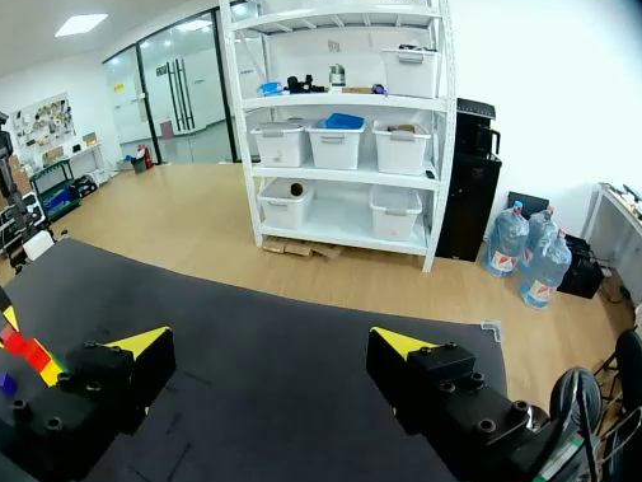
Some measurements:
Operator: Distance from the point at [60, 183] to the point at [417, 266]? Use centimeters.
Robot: 467.0 cm
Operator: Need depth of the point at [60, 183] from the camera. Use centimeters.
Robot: 252.4 cm
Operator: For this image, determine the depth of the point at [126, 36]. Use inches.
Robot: 94.3 in
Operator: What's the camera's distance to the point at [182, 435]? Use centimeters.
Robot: 22.3 cm
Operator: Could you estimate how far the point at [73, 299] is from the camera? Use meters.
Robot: 0.381 m
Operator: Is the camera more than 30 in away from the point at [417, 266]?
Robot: Yep
